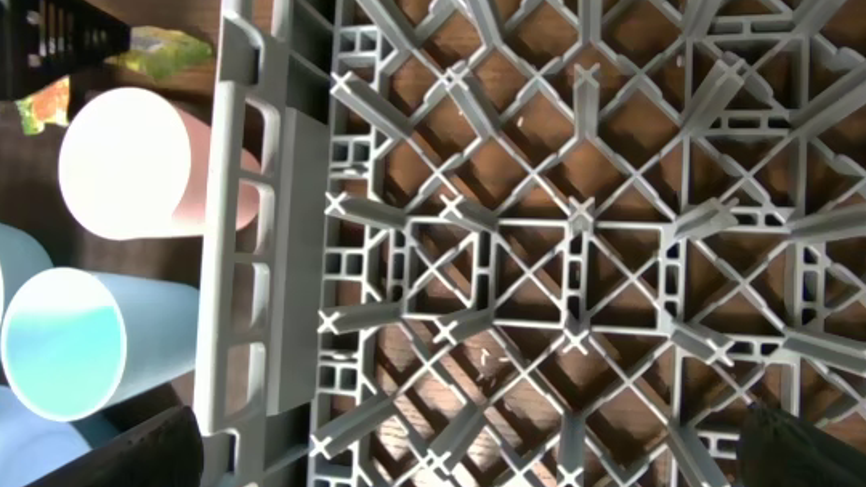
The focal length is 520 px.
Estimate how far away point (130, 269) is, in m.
0.35
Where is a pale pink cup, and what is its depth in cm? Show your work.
Location: (135, 143)
Edges: (134, 88), (134, 237)
Apparent size = 237 - 88 = 149 px
Physical size ≈ 7.5 cm
Distance from the camera = focal length · physical size / apparent size = 520 · 7.5 / 149 = 26.2 cm
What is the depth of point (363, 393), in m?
0.30
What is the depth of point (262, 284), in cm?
26.4
